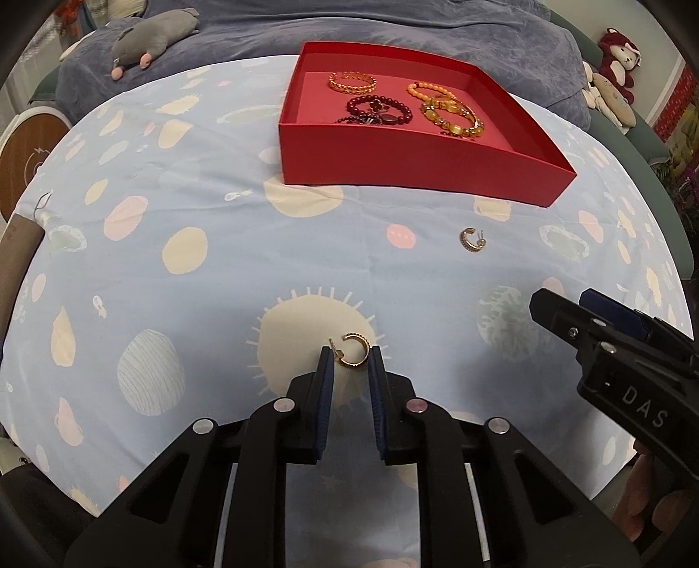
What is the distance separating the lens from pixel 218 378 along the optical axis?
0.117 metres

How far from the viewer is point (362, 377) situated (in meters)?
0.126

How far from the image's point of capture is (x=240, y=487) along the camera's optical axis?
44 mm

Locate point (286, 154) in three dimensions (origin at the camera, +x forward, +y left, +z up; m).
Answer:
(0.148, 0.039, 0.079)

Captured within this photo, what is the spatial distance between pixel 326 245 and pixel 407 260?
0.159 ft

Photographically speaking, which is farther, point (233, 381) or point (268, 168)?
point (268, 168)

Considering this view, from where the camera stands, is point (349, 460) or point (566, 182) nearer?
point (349, 460)

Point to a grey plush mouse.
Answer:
(153, 37)

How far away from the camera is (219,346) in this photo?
0.124 metres

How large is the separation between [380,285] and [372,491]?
11.0 centimetres

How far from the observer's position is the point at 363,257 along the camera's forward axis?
0.155 m

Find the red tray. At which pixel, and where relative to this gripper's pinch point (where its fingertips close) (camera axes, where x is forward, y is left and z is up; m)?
(419, 173), offset (0.038, -0.047, 0.110)

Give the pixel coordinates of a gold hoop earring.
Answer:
(355,351)

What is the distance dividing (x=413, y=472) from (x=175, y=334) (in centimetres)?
14.4

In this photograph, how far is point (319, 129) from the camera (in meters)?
0.134

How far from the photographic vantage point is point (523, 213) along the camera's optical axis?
0.624 ft

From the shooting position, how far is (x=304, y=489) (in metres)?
0.099

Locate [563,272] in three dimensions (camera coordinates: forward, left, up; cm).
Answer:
(16.9, -17.4, 0.9)

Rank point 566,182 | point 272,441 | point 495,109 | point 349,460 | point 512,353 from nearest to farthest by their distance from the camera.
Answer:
point 272,441
point 349,460
point 512,353
point 566,182
point 495,109

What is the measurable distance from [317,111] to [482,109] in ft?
0.732
